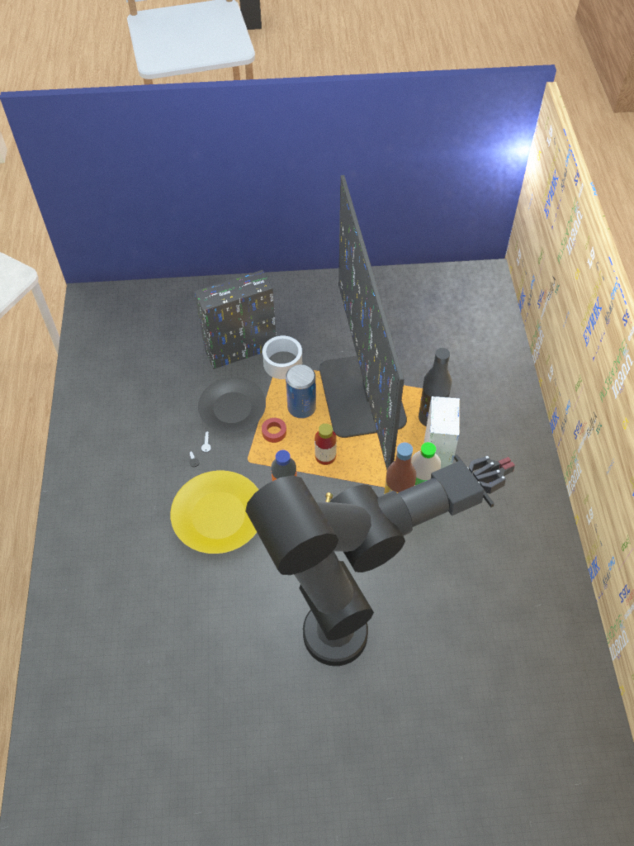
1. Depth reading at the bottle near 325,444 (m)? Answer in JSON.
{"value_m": 1.85}
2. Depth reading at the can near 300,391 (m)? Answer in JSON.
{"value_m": 1.89}
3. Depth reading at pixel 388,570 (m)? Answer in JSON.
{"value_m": 1.77}
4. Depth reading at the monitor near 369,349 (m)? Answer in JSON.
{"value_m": 1.79}
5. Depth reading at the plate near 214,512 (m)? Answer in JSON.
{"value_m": 1.84}
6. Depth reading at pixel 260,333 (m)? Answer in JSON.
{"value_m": 2.03}
